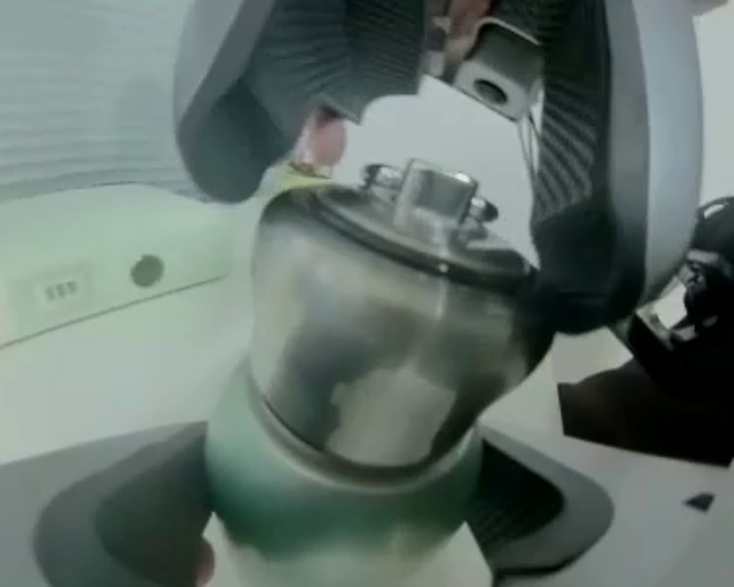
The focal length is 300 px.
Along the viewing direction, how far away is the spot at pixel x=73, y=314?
The depth is 15.7 cm.

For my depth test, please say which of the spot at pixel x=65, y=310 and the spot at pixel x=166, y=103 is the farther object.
It's the spot at pixel x=166, y=103.

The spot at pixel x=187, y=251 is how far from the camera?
Somewhere near 22.8 cm.

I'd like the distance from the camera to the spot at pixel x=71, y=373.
13.2 cm.

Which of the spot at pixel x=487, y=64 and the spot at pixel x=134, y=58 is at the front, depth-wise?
The spot at pixel x=487, y=64 is the nearer one.

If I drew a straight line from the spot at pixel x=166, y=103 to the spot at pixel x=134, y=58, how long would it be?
Just about 8.7 cm.

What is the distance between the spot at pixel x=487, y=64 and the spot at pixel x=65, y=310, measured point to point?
Somewhere around 28.7 cm.

